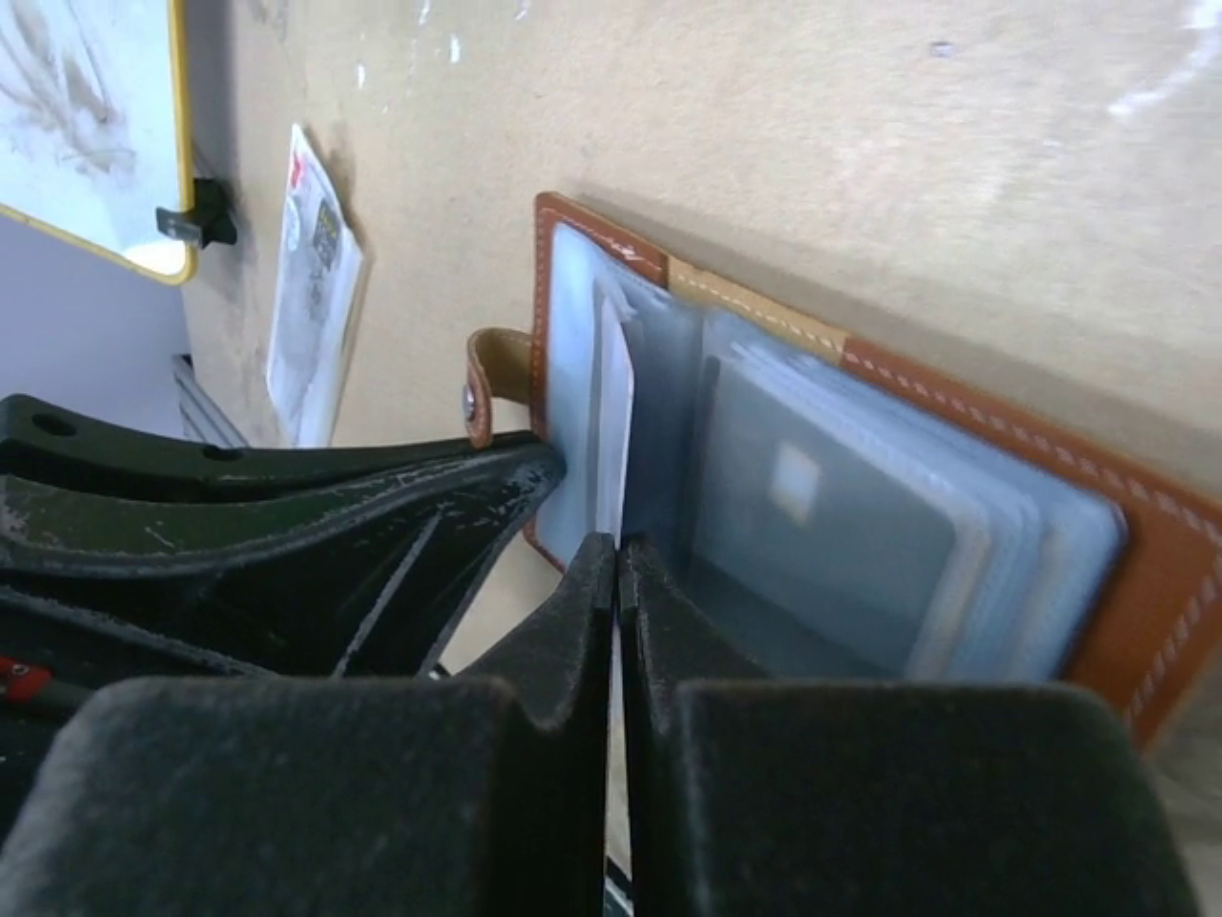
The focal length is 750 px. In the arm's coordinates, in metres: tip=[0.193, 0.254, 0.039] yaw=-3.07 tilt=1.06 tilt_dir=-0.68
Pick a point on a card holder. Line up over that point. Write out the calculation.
Card holder: at (1142, 535)
Spot straight below the gripper: (709, 523)
Gap right in the picture ≈ 0.081 m
Gap up in the picture ≈ 0.019 m
Picture right, in the arm's axes = (cos(yaw), sin(yaw)) = (cos(-3.07), sin(-3.07)) = (-0.997, -0.072)
Picture up, in the arm's axes = (-sin(yaw), cos(yaw)) = (0.072, -0.997)
Move = gap right · picture right + gap up · picture up = 0.081 · (-0.997, -0.072) + 0.019 · (0.072, -0.997) = (-0.079, -0.025) m
Target = tip + move = (0.193, 0.254) + (-0.079, -0.025) = (0.114, 0.229) m
Distance to move = √((-0.079)² + (-0.025)²) = 0.083 m
Lined up already (within 0.02 m)? 0.083 ≥ 0.02, so no
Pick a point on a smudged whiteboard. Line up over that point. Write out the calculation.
Smudged whiteboard: at (96, 132)
Spot straight below the gripper: (709, 523)
Gap right in the picture ≈ -0.409 m
Gap up in the picture ≈ 0.131 m
Picture right, in the arm's axes = (cos(yaw), sin(yaw)) = (cos(-3.07), sin(-3.07)) = (-0.997, -0.072)
Picture up, in the arm's axes = (-sin(yaw), cos(yaw)) = (0.072, -0.997)
Move = gap right · picture right + gap up · picture up = -0.409 · (-0.997, -0.072) + 0.131 · (0.072, -0.997) = (0.417, -0.101) m
Target = tip + move = (0.193, 0.254) + (0.417, -0.101) = (0.610, 0.153) m
Distance to move = √(0.417² + (-0.101)²) = 0.429 m
Lined up already (within 0.02 m)? 0.429 ≥ 0.02, so no
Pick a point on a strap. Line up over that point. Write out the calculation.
Strap: at (499, 352)
Spot straight below the gripper: (709, 523)
Gap right in the picture ≈ -0.068 m
Gap up in the picture ≈ 0.033 m
Picture right, in the arm's axes = (cos(yaw), sin(yaw)) = (cos(-3.07), sin(-3.07)) = (-0.997, -0.072)
Picture up, in the arm's axes = (-sin(yaw), cos(yaw)) = (0.072, -0.997)
Move = gap right · picture right + gap up · picture up = -0.068 · (-0.997, -0.072) + 0.033 · (0.072, -0.997) = (0.070, -0.028) m
Target = tip + move = (0.193, 0.254) + (0.070, -0.028) = (0.263, 0.226) m
Distance to move = √(0.070² + (-0.028)²) = 0.075 m
Lined up already (within 0.02 m)? 0.075 ≥ 0.02, so no
